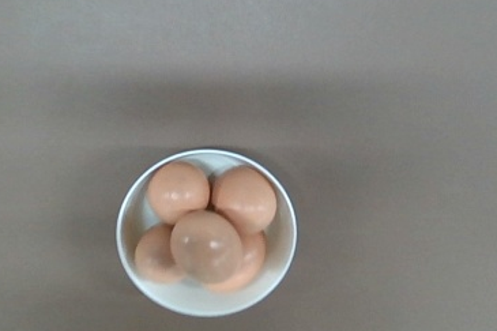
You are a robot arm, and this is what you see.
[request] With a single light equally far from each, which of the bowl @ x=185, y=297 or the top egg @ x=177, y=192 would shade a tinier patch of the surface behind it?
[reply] the top egg
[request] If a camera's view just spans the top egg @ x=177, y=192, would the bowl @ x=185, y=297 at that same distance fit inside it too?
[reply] no
